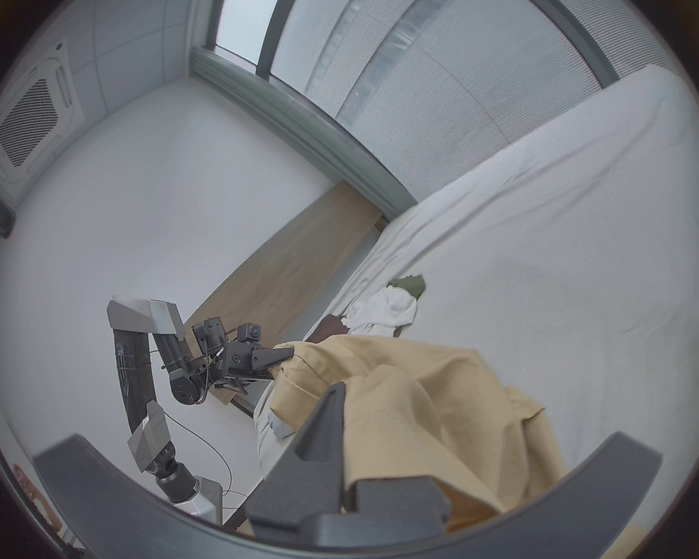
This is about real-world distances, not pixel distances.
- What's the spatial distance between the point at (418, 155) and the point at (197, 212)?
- The point at (418, 155) and the point at (197, 212) are 1.348 meters apart.
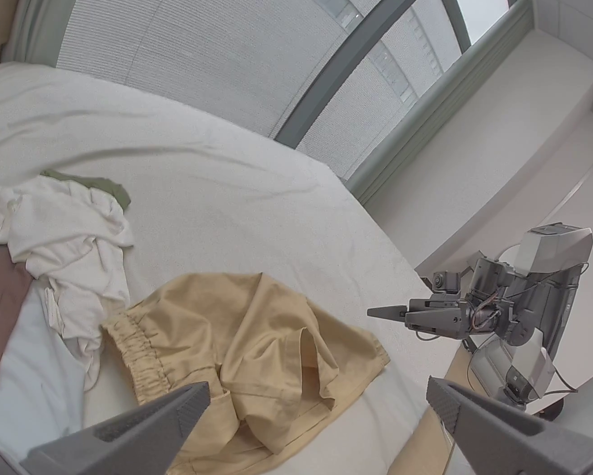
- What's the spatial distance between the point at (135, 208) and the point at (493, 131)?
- The point at (135, 208) and the point at (493, 131) are 2.406 meters apart.
